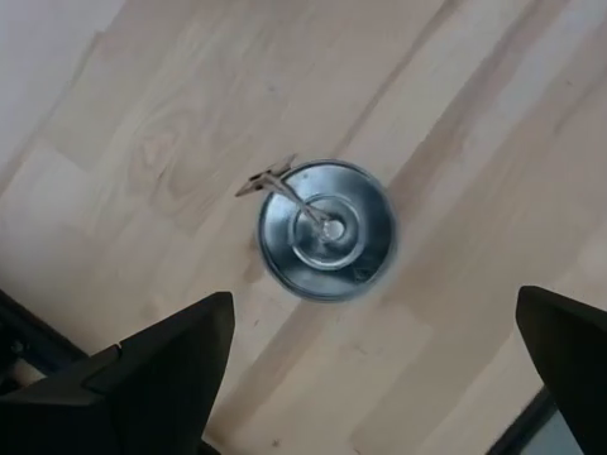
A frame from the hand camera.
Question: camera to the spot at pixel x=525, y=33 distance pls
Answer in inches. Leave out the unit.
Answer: 11.0

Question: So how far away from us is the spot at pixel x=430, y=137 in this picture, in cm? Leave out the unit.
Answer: 29.4

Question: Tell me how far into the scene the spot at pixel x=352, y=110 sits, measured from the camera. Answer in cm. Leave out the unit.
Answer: 30.0

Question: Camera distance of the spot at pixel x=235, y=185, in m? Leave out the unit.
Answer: 0.316

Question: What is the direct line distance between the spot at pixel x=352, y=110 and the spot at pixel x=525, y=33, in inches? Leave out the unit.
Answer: 5.3

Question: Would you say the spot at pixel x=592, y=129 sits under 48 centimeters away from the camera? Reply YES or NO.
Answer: YES

